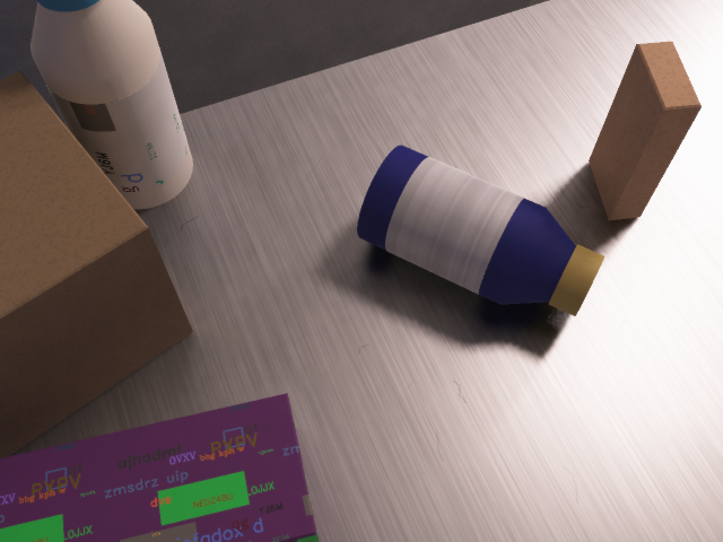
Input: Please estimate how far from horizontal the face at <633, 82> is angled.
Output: 90 deg
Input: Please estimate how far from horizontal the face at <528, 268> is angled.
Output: 50 deg
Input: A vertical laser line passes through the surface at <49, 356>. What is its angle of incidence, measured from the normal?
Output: 90 deg
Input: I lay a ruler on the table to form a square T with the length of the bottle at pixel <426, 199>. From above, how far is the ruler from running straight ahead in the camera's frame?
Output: 29 deg
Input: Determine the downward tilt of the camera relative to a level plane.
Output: 60 deg
